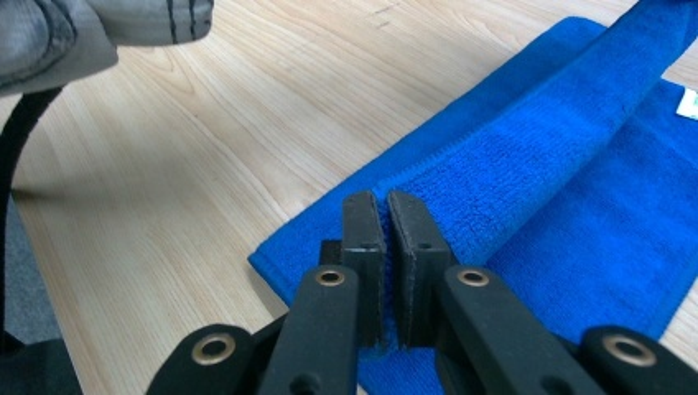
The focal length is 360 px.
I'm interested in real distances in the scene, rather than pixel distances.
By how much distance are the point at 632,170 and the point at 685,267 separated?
62 mm

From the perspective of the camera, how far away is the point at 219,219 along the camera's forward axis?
7.87 inches

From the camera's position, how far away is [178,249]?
7.47 inches

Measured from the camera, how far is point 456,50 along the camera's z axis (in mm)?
290

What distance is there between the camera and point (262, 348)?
0.064 m

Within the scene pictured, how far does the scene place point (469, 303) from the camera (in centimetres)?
6.2

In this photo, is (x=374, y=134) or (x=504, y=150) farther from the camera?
(x=374, y=134)

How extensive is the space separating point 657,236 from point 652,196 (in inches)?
1.07

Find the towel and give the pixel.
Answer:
(568, 173)

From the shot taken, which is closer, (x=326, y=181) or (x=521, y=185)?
(x=521, y=185)

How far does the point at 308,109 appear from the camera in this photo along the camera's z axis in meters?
0.253

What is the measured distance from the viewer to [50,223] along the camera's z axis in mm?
204

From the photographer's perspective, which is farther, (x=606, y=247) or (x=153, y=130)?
(x=153, y=130)

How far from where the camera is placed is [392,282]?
0.293 ft

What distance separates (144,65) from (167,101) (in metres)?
0.061

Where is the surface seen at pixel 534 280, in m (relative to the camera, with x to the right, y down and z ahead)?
(0.089, 0.039, 0.169)

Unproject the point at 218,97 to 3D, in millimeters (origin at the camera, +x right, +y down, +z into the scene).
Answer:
(-97, -75, 266)

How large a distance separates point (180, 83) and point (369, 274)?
0.871ft
